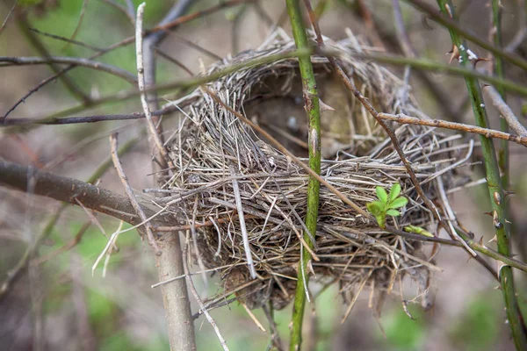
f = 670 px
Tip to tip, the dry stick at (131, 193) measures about 5 centimeters.
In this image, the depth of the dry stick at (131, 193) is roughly 28 centimeters.
